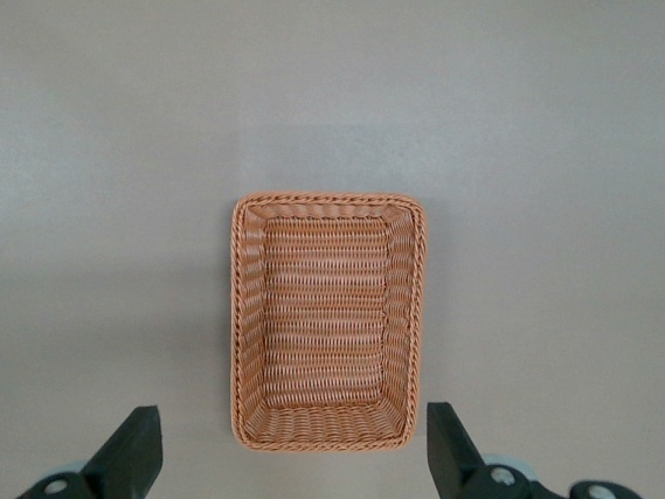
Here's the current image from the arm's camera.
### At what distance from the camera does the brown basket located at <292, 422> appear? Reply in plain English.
In this image, the depth of the brown basket located at <292, 422> is roughly 627mm.

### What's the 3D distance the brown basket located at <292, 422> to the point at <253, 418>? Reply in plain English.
From the brown basket located at <292, 422> to the point at <253, 418> it is 56mm.

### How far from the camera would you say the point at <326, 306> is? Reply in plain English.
The point at <326, 306> appears at a camera distance of 631mm.

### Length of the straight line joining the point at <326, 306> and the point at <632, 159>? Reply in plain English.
From the point at <326, 306> to the point at <632, 159> it is 477mm.

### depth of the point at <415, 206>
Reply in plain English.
The photo places the point at <415, 206> at a depth of 566mm.

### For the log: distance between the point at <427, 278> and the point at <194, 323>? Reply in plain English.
The estimated distance from the point at <194, 323> to the point at <427, 278> is 332mm.

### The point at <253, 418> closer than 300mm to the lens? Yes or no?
no

